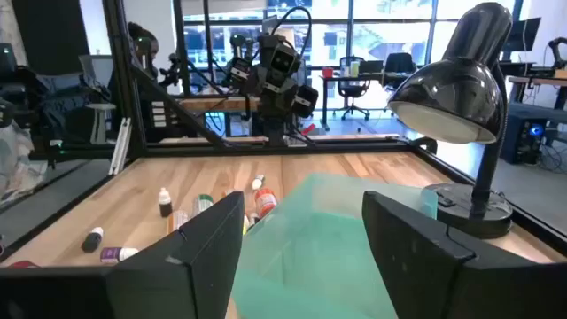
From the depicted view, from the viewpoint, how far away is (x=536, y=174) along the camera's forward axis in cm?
286.2

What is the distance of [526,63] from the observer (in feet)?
9.496

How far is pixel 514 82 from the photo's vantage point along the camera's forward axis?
3.133 m

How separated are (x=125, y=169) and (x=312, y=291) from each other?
57.5cm

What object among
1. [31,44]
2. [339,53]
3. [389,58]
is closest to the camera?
[31,44]

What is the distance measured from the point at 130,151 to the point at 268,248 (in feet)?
1.795

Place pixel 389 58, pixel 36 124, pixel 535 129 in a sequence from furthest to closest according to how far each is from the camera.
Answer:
pixel 389 58 → pixel 535 129 → pixel 36 124

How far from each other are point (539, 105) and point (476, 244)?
13.771 feet

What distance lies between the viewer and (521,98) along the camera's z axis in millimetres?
3175

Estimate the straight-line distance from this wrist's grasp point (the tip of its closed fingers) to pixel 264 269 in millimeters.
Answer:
272

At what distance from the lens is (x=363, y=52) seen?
4082 mm

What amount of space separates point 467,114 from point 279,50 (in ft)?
1.239

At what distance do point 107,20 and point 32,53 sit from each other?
1.987m

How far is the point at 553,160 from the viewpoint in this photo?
10.357 ft

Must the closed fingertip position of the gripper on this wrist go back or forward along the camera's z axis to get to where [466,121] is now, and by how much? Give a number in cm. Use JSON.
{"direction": "forward", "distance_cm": 19.6}

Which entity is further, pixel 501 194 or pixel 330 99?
pixel 330 99

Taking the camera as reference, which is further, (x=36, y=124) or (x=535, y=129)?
(x=535, y=129)

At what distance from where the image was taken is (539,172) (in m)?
2.909

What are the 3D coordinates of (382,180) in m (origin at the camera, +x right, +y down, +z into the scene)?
(0.211, 0.043, 0.611)

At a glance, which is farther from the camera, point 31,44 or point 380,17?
point 380,17

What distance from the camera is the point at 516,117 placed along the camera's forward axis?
3069 mm

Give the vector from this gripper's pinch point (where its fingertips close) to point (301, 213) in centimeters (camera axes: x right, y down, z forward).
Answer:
(2.0, 6.6, 34.9)

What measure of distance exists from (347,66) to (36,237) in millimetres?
4044

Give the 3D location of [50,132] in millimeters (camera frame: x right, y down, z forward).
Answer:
(-616, -73, 756)

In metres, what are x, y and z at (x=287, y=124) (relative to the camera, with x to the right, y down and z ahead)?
(0.013, -0.096, 0.789)

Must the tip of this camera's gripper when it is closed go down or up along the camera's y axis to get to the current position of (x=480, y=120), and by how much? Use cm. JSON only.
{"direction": "up", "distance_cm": 6.0}

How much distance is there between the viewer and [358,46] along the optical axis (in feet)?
13.322
